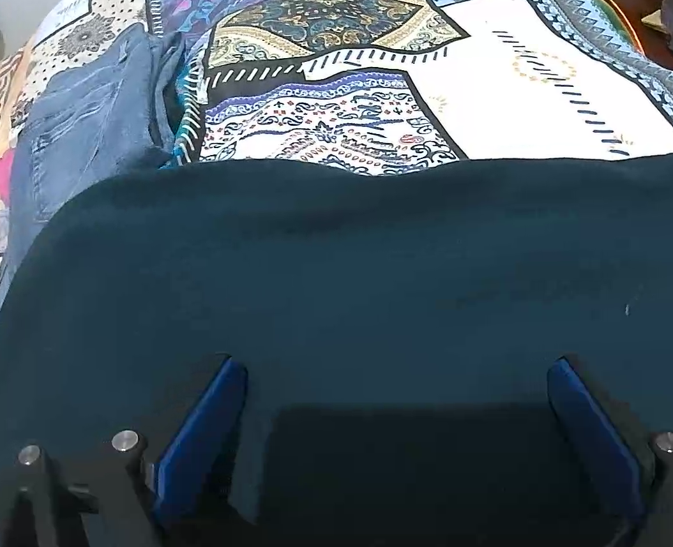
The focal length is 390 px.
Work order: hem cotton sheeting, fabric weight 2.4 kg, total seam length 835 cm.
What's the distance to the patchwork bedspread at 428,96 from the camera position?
27.3 cm
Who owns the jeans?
Can't tell from the photo
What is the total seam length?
The total seam length is 835 cm.
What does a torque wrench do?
It tightens a bolt or nut to a set torque.
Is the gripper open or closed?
Open
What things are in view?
Dark cloth, jeans, patchwork bedspread, gripper fingers
